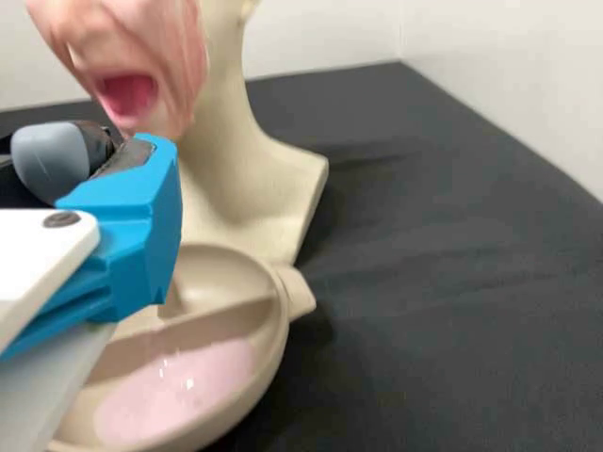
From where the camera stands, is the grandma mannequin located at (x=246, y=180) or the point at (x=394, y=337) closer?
point at (x=394, y=337)
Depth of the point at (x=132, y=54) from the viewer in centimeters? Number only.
26.4
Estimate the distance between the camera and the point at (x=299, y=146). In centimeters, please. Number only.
64.7
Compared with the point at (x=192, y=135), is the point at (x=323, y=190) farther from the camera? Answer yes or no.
yes
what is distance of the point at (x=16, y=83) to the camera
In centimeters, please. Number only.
104.3
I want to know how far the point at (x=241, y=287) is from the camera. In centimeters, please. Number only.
34.0
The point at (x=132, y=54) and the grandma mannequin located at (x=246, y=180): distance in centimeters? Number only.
14.9
